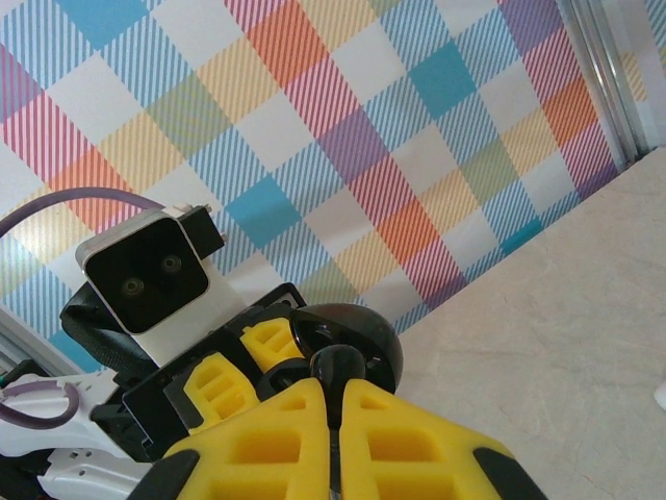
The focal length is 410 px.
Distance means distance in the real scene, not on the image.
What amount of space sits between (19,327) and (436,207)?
692mm

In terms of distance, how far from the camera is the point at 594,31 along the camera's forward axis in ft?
2.110

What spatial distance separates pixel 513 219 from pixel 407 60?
0.339 meters

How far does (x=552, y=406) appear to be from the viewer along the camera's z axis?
1.450 feet

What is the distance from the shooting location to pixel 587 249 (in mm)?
593

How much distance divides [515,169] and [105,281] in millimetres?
708

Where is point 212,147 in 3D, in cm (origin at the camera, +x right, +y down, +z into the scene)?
(-17.0, -15.3, 60.1)

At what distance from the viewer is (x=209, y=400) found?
149mm

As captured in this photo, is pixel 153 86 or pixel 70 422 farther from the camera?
pixel 153 86

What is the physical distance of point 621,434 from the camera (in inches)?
15.03

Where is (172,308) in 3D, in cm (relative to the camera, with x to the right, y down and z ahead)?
(-6.8, 2.5, 17.8)

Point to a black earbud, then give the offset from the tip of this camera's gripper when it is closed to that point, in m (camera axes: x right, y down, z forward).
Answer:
[338,367], offset (0.001, -0.009, -0.001)

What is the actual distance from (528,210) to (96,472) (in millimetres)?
744

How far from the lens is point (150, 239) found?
16.8 centimetres

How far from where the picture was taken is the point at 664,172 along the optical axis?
0.624 metres

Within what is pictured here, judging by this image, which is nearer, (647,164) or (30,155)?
(30,155)

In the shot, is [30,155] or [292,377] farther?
[30,155]

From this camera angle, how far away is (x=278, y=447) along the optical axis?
0.072 meters
